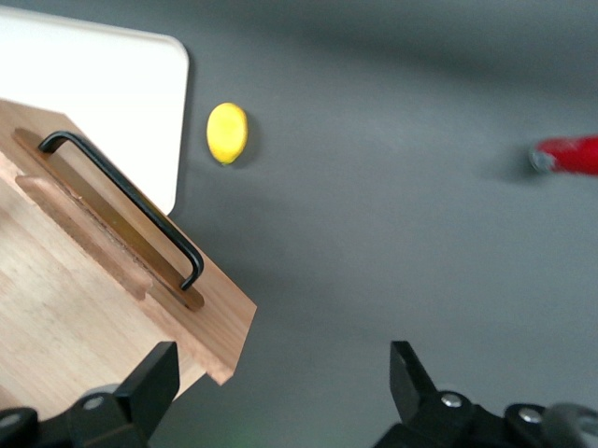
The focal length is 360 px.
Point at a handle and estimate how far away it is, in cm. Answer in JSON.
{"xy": [110, 173], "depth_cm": 20.2}
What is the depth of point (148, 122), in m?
0.543
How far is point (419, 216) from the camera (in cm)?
57.0
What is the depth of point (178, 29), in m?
0.520
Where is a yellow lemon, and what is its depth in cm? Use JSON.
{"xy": [227, 121], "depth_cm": 50.6}
